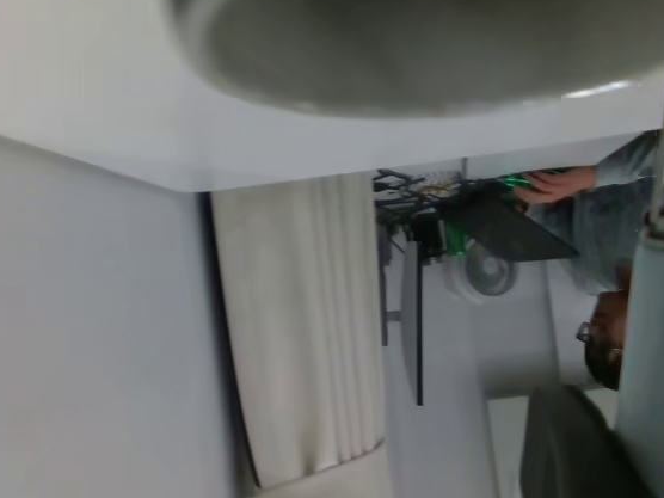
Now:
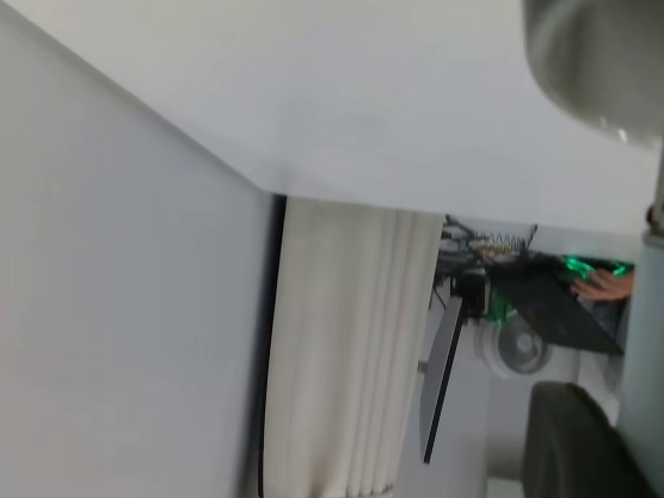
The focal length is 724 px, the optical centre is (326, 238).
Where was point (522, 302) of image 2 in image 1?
[476, 230]
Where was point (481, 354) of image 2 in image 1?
[453, 286]
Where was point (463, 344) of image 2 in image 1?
[432, 283]
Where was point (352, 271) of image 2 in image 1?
[292, 249]
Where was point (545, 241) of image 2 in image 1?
[479, 169]
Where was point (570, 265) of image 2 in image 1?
[510, 183]
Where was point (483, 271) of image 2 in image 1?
[432, 210]
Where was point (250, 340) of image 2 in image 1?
[209, 340]
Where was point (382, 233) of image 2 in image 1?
[311, 205]
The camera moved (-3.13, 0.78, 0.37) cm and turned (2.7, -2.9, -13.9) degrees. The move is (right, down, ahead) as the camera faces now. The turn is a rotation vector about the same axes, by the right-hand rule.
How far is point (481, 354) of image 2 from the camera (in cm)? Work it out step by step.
Match in image 1: (453, 286)
Lens distortion: small
Corrected for the turn = (453, 286) rotated by (-2.7, 2.9, 13.9) degrees = (472, 355)
Disparity in x = 472 - 481 = -9 px, too small to triangulate
Estimated depth ~ 257.7 cm
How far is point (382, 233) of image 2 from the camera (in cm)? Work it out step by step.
Match in image 1: (311, 205)
Lens distortion: small
Corrected for the turn = (311, 205) rotated by (-2.7, 2.9, 13.9) degrees = (352, 241)
Disparity in x = 352 - 382 = -30 px
Pixels from centre = 352 - 326 = 26 px
Depth = (focal length * move right - pixels from centre * move ahead) / disparity = (724 * (-3.13) - 26 * 0.37) / (-30) = (-2266.12 - 9.62) / (-30) = -2275.74 / (-30) = 75.9 cm
